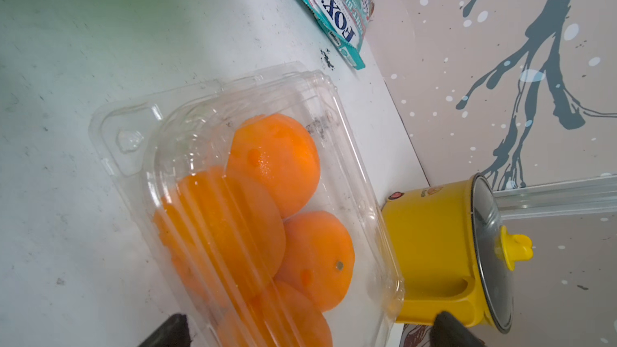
L/R of the lid located at (501, 247) w.r.t. gripper	Right
the lid located at (501, 247) depth estimate	309 mm
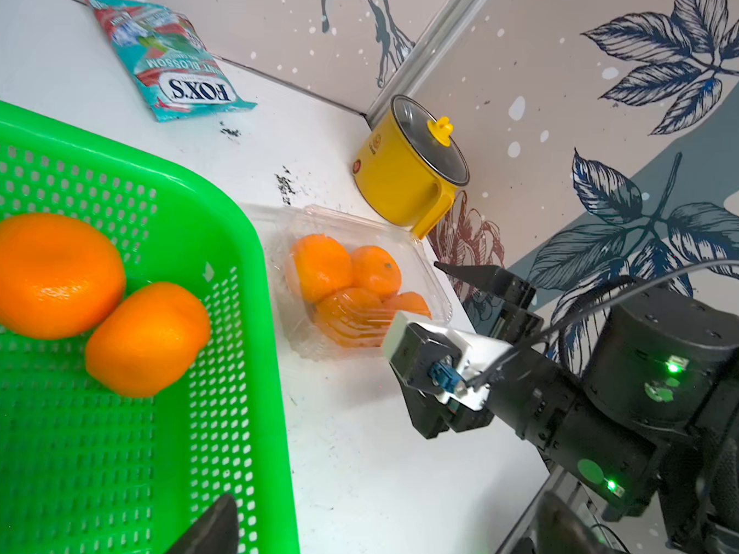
L/R of the orange located at (41, 265) w.r.t. gripper	Left
the orange located at (41, 265) depth estimate	213 mm
